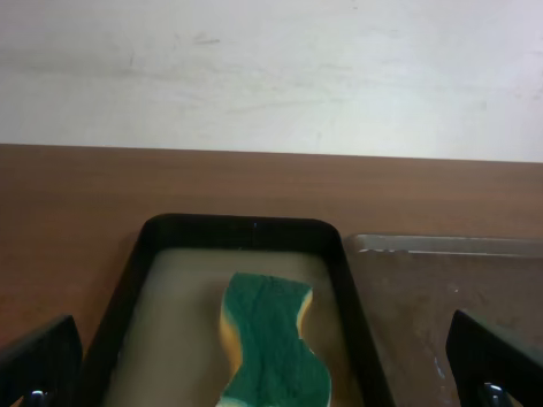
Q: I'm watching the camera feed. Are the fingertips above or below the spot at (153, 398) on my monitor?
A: The fingertips appear above the spot at (153, 398) in the frame.
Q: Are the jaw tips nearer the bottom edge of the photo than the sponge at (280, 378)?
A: No.
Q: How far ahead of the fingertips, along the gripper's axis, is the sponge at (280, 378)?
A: Around 3.5 inches forward.
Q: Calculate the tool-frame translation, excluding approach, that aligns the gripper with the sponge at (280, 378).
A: Shift 0.3 inches right and 5.1 inches down.
